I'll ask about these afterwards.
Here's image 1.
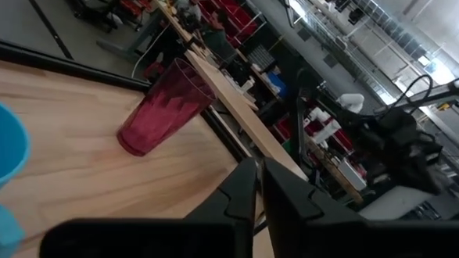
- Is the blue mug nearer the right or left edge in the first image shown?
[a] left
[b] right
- a
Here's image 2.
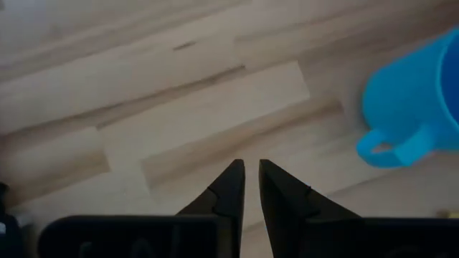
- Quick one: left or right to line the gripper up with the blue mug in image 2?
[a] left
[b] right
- b
